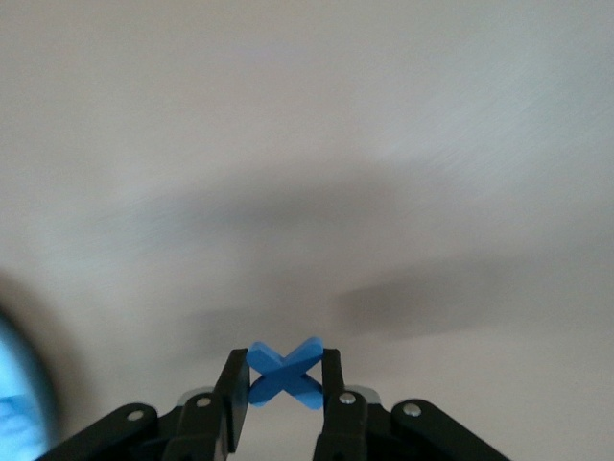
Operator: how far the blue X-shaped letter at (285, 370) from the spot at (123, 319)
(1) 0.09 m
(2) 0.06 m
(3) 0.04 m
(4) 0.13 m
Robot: (4)
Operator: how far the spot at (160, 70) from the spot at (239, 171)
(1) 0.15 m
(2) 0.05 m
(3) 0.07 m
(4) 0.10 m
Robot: (3)
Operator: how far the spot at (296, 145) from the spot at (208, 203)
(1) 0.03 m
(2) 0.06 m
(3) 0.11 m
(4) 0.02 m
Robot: (2)
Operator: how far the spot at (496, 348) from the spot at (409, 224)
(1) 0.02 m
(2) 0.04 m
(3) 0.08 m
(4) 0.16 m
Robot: (3)
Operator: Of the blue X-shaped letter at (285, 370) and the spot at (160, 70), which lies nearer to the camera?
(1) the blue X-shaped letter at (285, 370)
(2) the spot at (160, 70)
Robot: (1)
